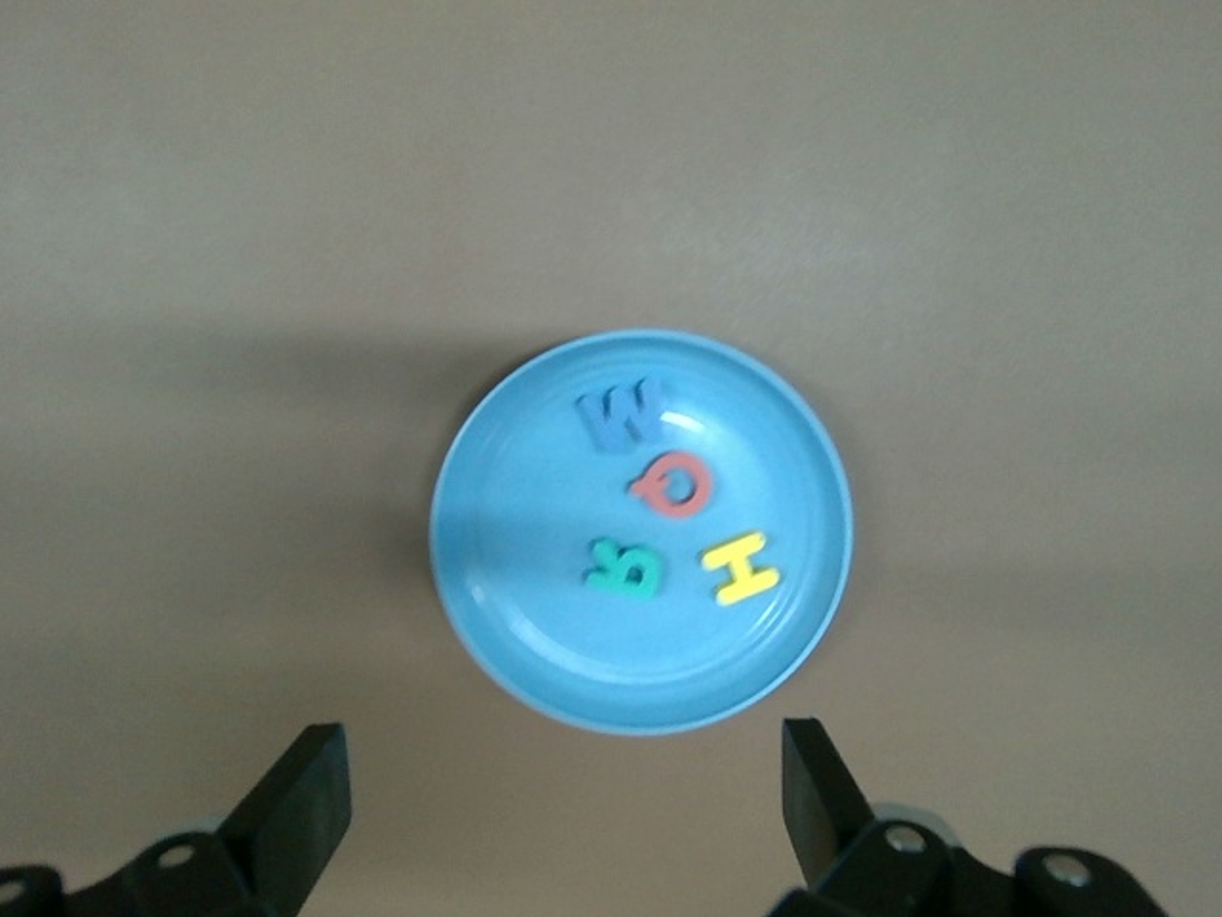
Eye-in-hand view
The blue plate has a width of 19.6 cm.
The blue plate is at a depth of 36.7 cm.
